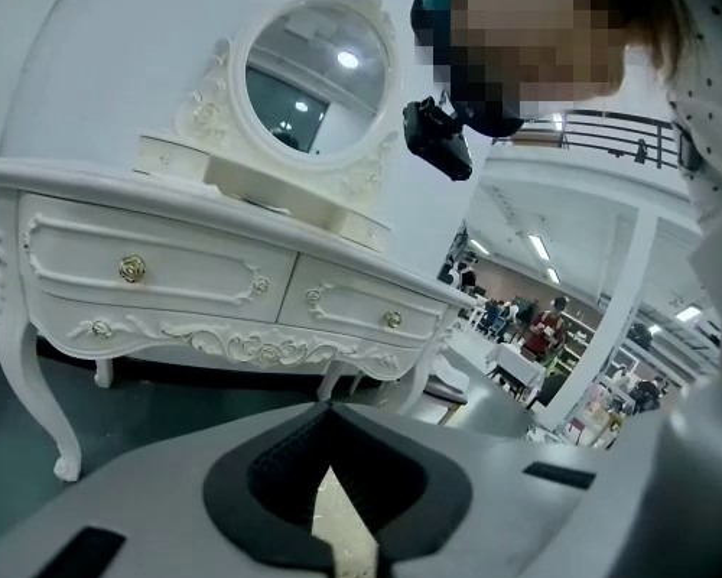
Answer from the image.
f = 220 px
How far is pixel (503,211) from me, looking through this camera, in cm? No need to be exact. About 374 cm from the camera.
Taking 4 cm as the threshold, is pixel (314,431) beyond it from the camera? yes
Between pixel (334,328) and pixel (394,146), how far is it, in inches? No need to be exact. Estimated: 27 in.
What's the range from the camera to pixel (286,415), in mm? About 88 mm.
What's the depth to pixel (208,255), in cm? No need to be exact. Approximately 23 cm.
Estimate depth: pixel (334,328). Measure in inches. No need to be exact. Looks like 15 in.
